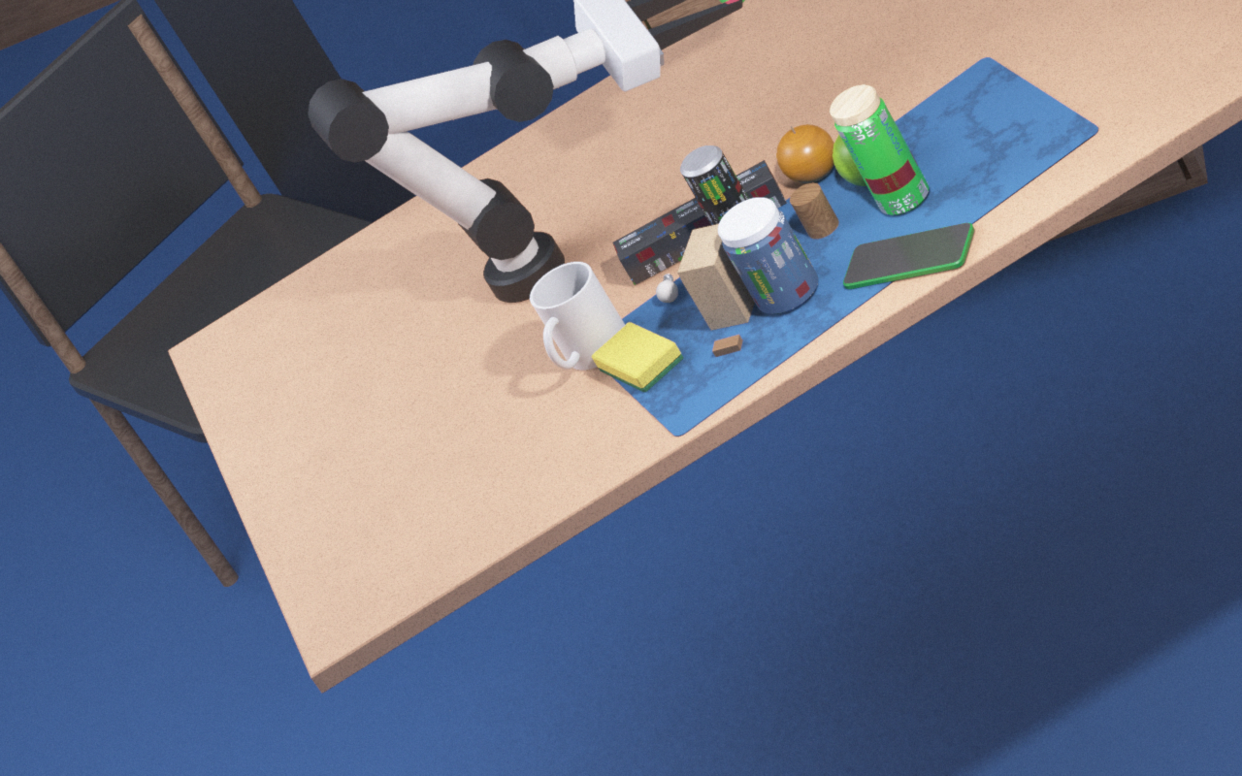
Operator: Depth estimate for the jar @ (768,256), please. I need it in m.
Robot: 4.30 metres.
Operator: Please identify which of the sponge @ (637,357) and pixel (318,208) is nearest the camera.
Robot: The sponge @ (637,357).
Operator: Checking: how far is pixel (788,169) from the jar @ (768,256), in m?
Robot: 0.23 metres.
Operator: How far are the cylinder @ (814,210) and the sponge @ (637,357) from each other, in m?
Robot: 0.26 metres.
Operator: Any idea how far pixel (509,209) is from pixel (832,210), in m?
Robot: 0.40 metres.
